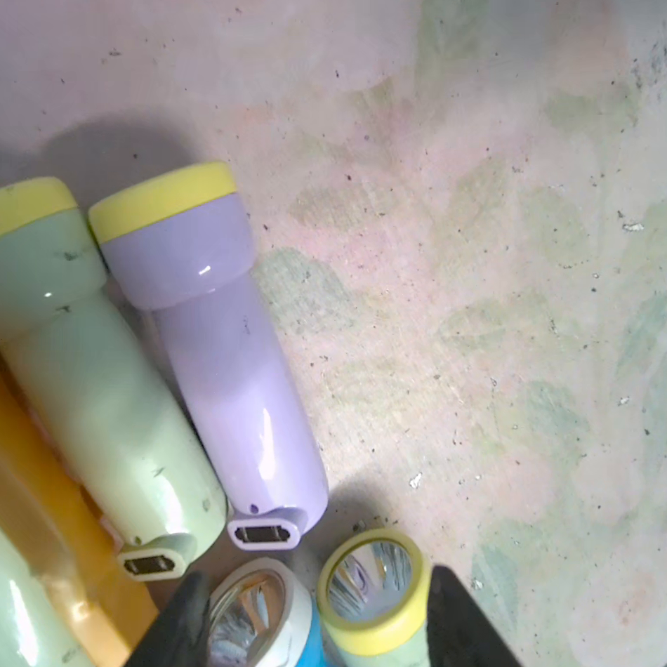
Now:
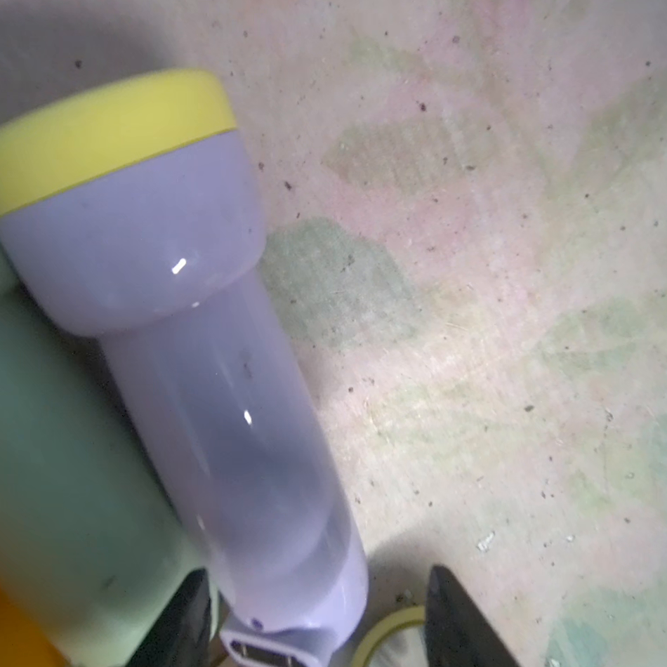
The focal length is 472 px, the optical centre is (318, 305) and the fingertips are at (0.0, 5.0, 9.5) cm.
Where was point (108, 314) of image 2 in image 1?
[163, 295]
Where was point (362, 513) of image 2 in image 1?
[324, 458]
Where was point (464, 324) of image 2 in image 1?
[386, 317]
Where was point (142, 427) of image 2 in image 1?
[179, 369]
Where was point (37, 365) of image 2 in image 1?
[118, 331]
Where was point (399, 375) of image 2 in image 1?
[345, 354]
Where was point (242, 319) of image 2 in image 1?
[241, 299]
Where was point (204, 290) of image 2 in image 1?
[218, 282]
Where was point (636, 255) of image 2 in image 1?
[497, 268]
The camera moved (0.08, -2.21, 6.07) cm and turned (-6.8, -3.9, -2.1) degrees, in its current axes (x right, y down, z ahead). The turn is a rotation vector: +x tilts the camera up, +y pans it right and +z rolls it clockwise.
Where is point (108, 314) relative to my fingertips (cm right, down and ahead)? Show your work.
In image 1: (163, 295)
Lens distortion: small
With the camera's turn undone = (163, 295) rotated by (6.8, 3.9, 2.1) degrees = (198, 234)
Parallax in x = 198 - 108 = 90 px
Pixels from centre = 198 - 318 = -120 px
Depth = (focal length · move right - pixels from centre · move ahead) / parallax = (472 · 0.08 - (-120) · 6.07) / 90 = (37.76 - (-728.4)) / 90 = 766.16 / 90 = 8.5 cm
Right of the camera = (x - centre x) · depth / focal length = (108 - 318) · 8.5 / 472 = -3.8 cm
Down from the camera = (y - centre y) · depth / focal length = (314 - 305) · 8.5 / 472 = 0.2 cm
Offset = (right, down, depth) - fingertips = (-3.8, 0.2, 8.5) - (0.0, 5.0, 9.5) = (-3.8, -4.8, -1.0) cm
Between the fingers? no
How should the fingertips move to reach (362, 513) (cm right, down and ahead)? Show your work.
In image 1: (324, 458)
Lens distortion: small
With the camera's turn undone = (324, 458) rotated by (6.8, 3.9, 2.1) degrees = (351, 399)
Parallax in y = 399 - 513 = -114 px
Pixels from centre = 399 - 305 = 94 px
Depth = (focal length · move down - pixels from centre · move ahead) / parallax = (472 · (-2.21) - 94 · 6.07) / (-114) = (-1043.12 - 570.58) / (-114) = -1613.7 / (-114) = 14.2 cm
Right of the camera ≈ 1.3 cm
Down from the camera ≈ 5.8 cm
Offset = (right, down, depth) - fingertips = (1.3, 5.8, 14.2) - (0.0, 5.0, 9.5) = (1.3, 0.8, 4.7) cm
Between the fingers? no
